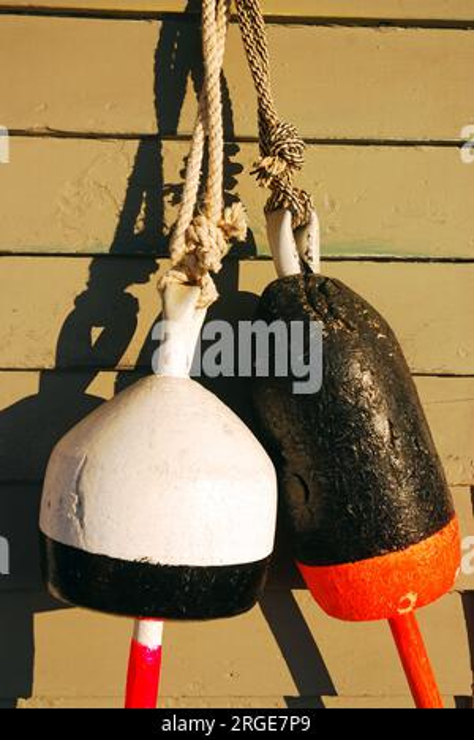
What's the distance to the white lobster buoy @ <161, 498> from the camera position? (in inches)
33.4 inches

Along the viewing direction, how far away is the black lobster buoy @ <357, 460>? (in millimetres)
908 millimetres

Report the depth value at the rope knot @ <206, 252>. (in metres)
0.910 metres

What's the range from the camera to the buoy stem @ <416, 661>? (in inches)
36.9 inches

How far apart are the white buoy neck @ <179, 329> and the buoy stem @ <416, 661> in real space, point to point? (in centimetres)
33.5 centimetres

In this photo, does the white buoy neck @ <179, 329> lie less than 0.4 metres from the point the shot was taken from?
no

